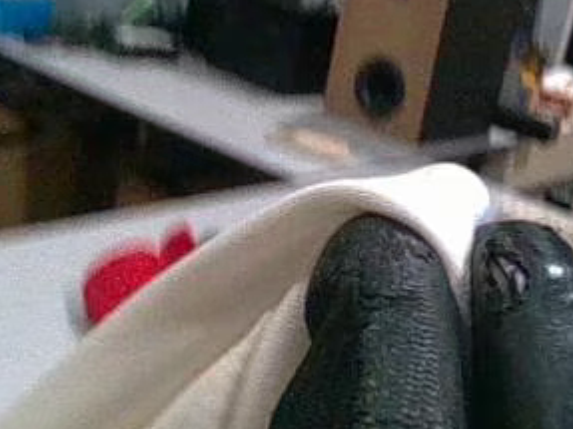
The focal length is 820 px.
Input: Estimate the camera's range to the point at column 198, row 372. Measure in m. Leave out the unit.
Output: 0.105
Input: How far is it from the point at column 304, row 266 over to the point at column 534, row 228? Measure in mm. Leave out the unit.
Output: 27
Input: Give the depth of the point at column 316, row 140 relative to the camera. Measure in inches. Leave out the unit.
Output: 47.1
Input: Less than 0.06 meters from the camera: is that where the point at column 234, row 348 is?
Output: No
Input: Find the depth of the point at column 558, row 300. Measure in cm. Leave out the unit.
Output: 7.3
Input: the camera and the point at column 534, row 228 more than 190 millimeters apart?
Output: No
